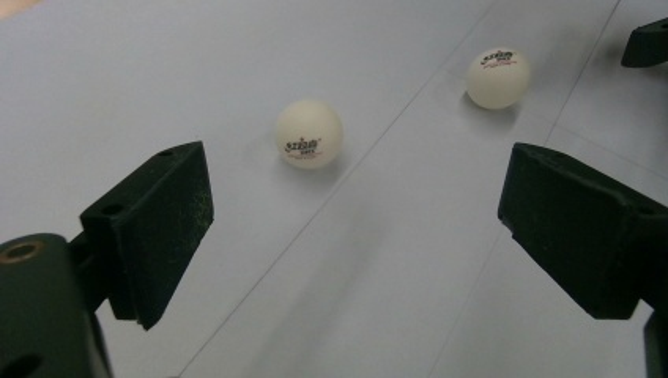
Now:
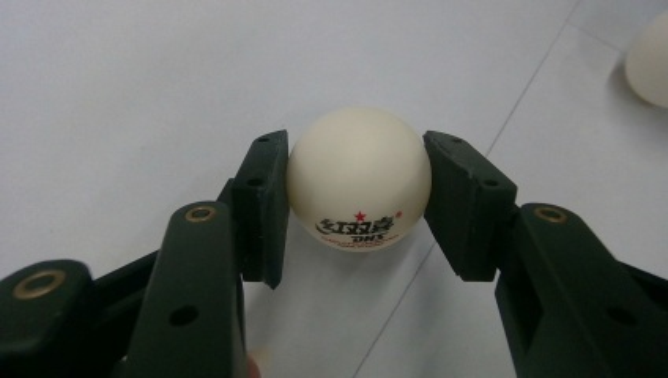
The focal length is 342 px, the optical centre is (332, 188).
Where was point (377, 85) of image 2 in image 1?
[323, 99]
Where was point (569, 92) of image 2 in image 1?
[437, 102]
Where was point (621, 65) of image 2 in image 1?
[467, 88]
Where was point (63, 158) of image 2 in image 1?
[156, 131]
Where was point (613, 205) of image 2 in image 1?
[456, 158]
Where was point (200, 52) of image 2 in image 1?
[228, 84]
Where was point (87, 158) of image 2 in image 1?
[168, 132]
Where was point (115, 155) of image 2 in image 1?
[182, 130]
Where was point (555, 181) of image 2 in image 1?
[422, 146]
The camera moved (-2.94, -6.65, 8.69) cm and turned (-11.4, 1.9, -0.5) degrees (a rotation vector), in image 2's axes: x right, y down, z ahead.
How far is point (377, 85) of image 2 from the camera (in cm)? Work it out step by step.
In image 1: (323, 99)
Lens distortion: small
With the camera's turn undone = (323, 99) rotated by (11.4, -1.9, 0.5) degrees = (312, 21)
Disparity in x = 312 - 377 = -65 px
Pixels from centre = 312 - 332 = -20 px
Depth = (focal length * move right - pixels from centre * move ahead) / disparity = (342 * (-2.94) - (-20) * 8.69) / (-65) = (-1005.48 - (-173.8)) / (-65) = -831.68 / (-65) = 12.8 cm
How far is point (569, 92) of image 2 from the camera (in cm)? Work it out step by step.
In image 1: (437, 102)
Lens distortion: small
With the camera's turn undone = (437, 102) rotated by (11.4, -1.9, 0.5) degrees = (433, 27)
Disparity in x = 433 - 569 = -136 px
Pixels from centre = 433 - 332 = 101 px
Depth = (focal length * move right - pixels from centre * move ahead) / disparity = (342 * (-2.94) - 101 * 8.69) / (-136) = (-1005.48 - 877.69) / (-136) = -1883.17 / (-136) = 13.8 cm
